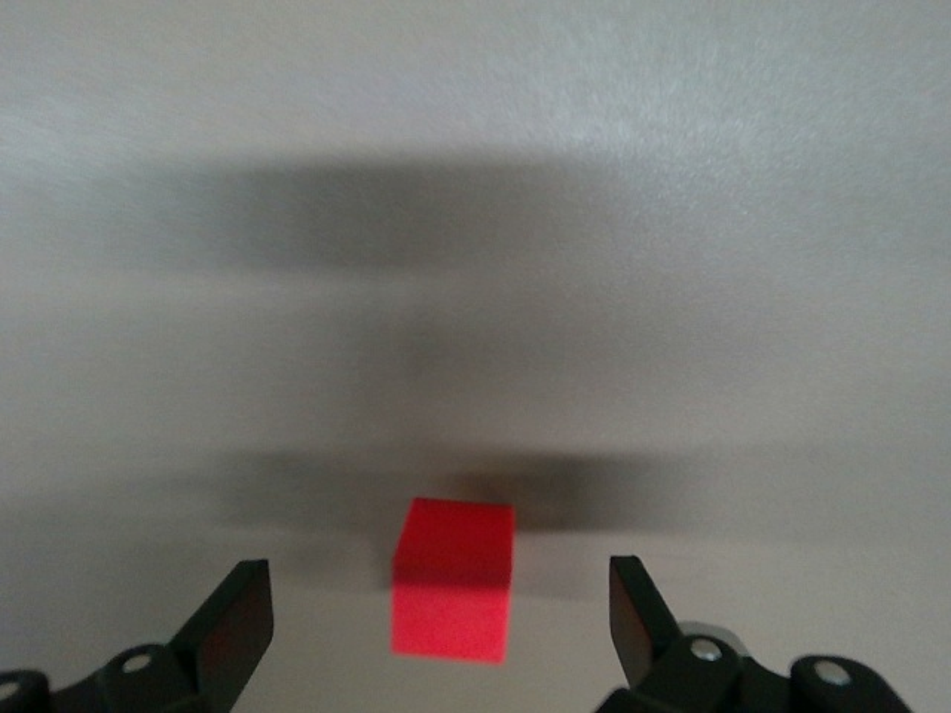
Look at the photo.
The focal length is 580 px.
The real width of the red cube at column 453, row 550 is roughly 3.3 centimeters.
